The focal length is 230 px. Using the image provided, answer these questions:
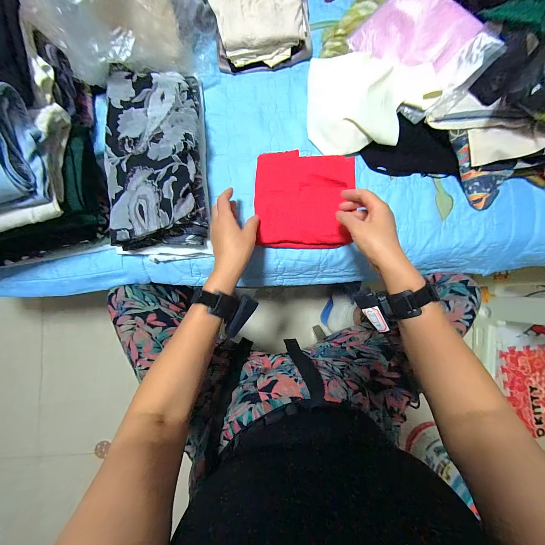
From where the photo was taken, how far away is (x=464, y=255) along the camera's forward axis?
1.597 ft

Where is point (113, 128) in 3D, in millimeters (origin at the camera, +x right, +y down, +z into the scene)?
(-284, -258, 416)

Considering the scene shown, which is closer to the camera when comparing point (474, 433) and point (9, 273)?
point (474, 433)

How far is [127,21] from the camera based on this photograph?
37.4 centimetres

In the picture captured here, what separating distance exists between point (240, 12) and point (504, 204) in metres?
0.639

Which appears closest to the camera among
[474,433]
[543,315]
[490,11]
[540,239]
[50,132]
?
[474,433]

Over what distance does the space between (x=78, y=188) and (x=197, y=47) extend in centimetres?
36.3

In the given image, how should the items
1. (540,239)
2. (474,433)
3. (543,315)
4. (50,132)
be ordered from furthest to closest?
(543,315), (540,239), (50,132), (474,433)

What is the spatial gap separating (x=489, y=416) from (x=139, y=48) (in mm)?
723

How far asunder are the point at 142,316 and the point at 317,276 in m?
0.373

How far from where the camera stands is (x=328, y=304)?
0.955 m

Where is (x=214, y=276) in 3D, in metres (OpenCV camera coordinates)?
(-0.088, 0.006, 0.354)

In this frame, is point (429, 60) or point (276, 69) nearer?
point (429, 60)

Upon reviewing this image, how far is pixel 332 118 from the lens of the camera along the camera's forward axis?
0.448 metres

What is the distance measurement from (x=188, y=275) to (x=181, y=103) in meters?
0.321

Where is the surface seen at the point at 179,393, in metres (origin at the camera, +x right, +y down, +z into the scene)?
(-0.117, 0.152, 0.293)

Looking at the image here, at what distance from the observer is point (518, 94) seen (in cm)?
36.0

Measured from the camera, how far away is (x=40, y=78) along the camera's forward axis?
38.5 centimetres

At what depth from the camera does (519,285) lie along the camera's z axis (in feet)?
2.670

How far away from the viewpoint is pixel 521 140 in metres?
0.407

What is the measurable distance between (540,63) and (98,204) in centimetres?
74.4

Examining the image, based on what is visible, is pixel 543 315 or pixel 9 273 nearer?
pixel 9 273

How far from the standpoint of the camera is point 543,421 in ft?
3.073
